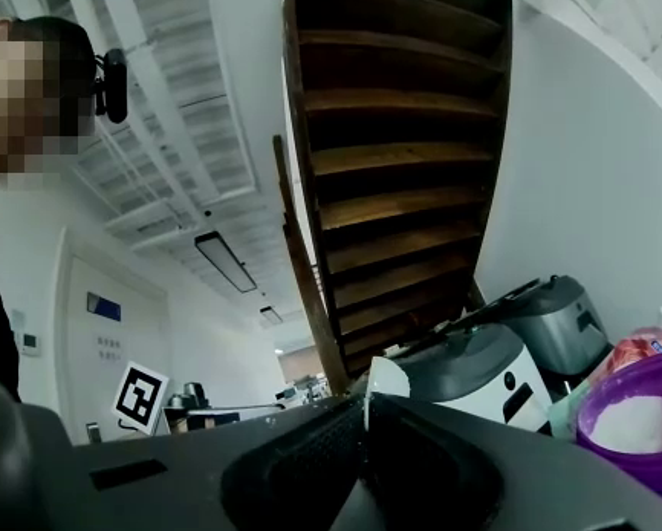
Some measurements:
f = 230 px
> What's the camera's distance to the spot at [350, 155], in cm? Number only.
108.5
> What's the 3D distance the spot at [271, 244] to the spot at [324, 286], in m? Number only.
1.459
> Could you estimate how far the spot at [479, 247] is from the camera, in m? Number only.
1.584
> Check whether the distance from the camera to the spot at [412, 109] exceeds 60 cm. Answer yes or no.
Yes
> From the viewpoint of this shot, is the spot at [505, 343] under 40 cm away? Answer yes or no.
No
